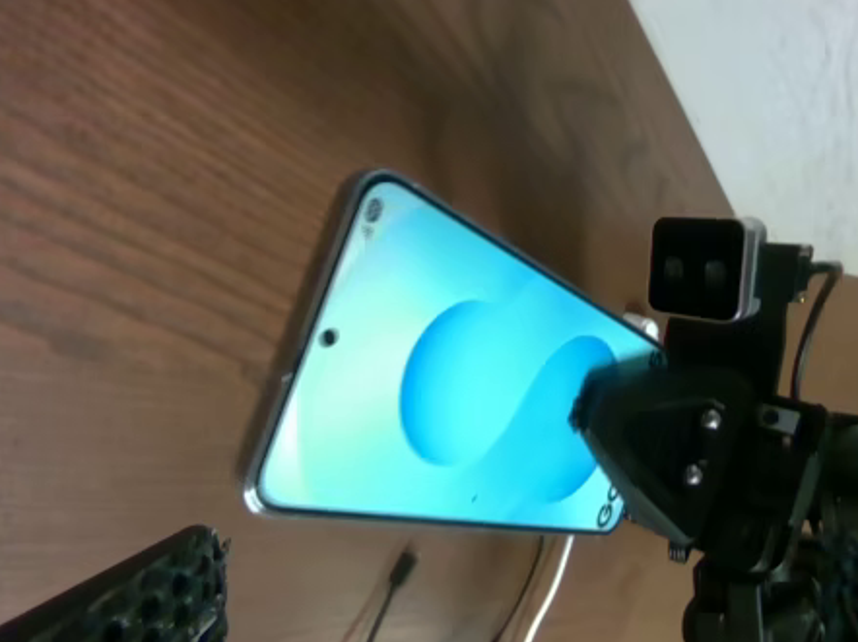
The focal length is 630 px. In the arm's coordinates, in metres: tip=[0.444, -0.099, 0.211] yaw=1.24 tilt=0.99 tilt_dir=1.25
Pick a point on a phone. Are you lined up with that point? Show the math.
Phone: pixel (447, 344)
Spot straight below the gripper: (310, 461)
Offset right in the image ≈ 0.036 m
Offset up in the image ≈ 0.011 m
Image right, in the arm's axes = (cos(yaw), sin(yaw)) = (cos(1.24), sin(1.24)) = (0.325, 0.946)
Image up, in the arm's axes = (-sin(yaw), cos(yaw)) = (-0.946, 0.325)
Move = offset right × image right + offset up × image up = 0.036 × (0.325, 0.946) + 0.011 × (-0.946, 0.325) = (0.001, 0.038) m
Goal = tip + move = (0.444, -0.099) + (0.001, 0.038) = (0.445, -0.061) m
Distance to move = √(0.001² + 0.038²) = 0.038 m
Lined up (within 0.02 m)? 0.038 ≥ 0.02, so no
